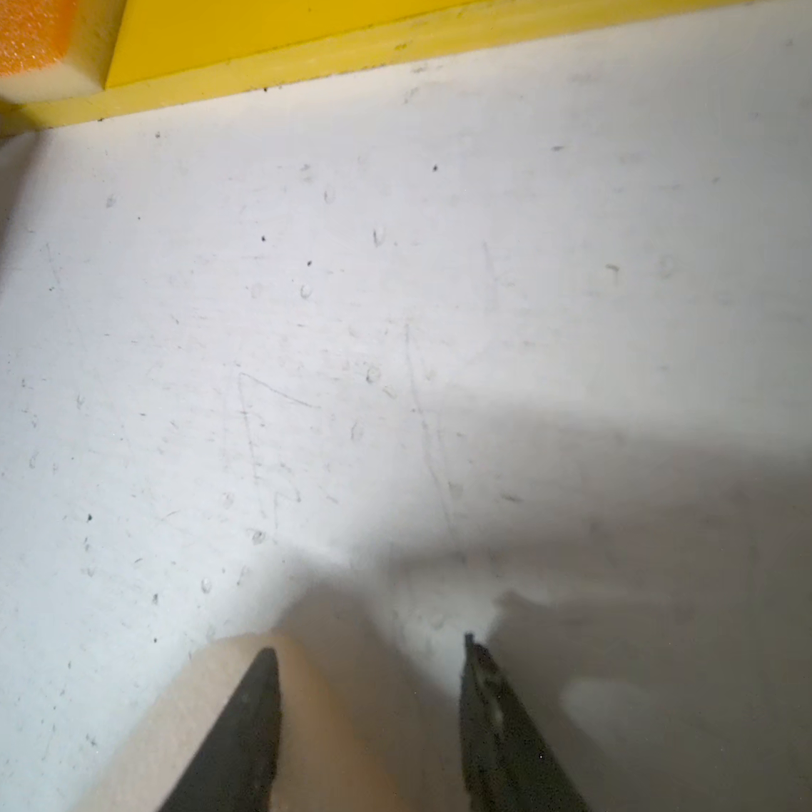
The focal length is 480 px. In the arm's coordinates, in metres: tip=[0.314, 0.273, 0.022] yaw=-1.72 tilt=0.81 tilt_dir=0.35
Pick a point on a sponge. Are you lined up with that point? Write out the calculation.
Sponge: pixel (36, 26)
Where the gripper would land if lowered vertically: (396, 653)
Offset right in the image ≈ -0.115 m
Offset up in the image ≈ 0.178 m
Image right, in the arm's axes = (cos(yaw), sin(yaw)) = (cos(-1.72), sin(-1.72)) = (-0.149, -0.989)
Image up, in the arm's axes = (-sin(yaw), cos(yaw)) = (0.989, -0.149)
Move = offset right * image right + offset up * image up = -0.115 * (-0.149, -0.989) + 0.178 * (0.989, -0.149) = (0.193, 0.087) m
Target = tip + move = (0.314, 0.273) + (0.193, 0.087) = (0.507, 0.360) m
Length of the move = sqrt(0.193^2 + 0.087^2) = 0.212 m
Lined up (within 0.02 m)? 0.212 >= 0.02, so no
